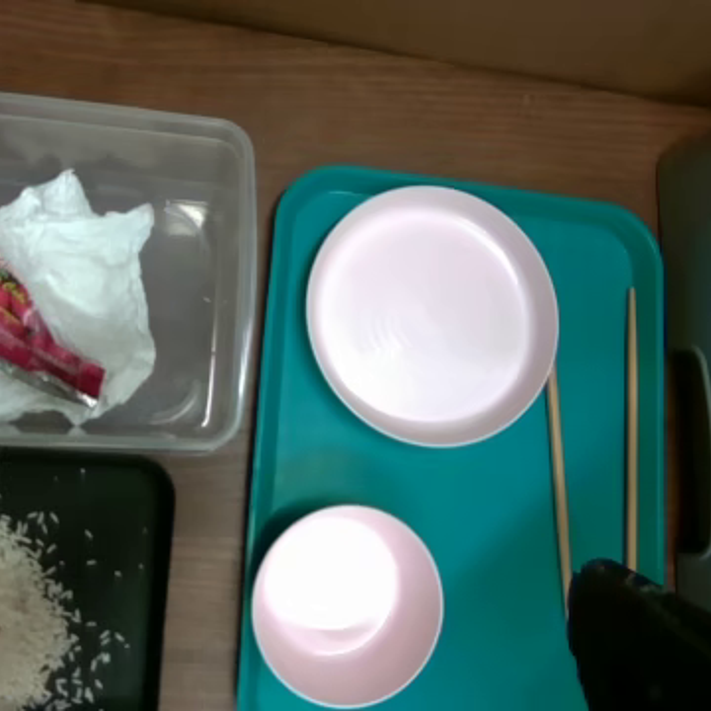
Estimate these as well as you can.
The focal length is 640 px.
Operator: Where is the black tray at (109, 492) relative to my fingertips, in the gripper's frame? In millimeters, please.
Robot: 103 to the left, 194 down, 270 forward
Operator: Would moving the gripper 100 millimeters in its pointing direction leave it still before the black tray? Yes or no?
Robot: Yes
